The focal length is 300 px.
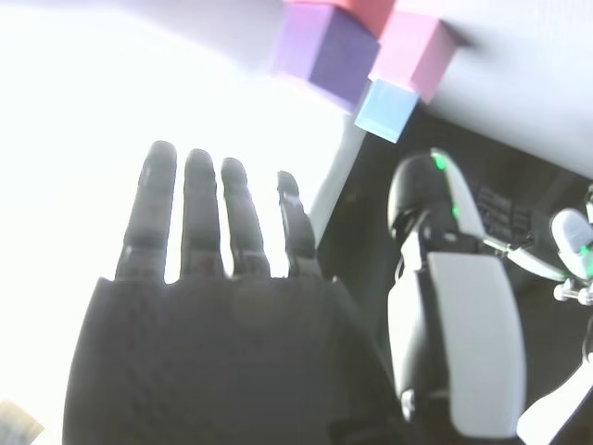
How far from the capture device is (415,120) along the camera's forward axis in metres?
0.765

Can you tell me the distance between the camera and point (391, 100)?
0.285m

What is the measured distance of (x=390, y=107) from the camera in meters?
0.287

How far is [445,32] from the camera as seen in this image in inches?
10.17

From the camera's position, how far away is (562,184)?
26.42 inches

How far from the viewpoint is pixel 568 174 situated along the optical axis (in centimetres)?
66.5

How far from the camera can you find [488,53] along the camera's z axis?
269 mm

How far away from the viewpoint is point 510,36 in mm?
221

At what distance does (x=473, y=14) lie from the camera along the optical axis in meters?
0.209
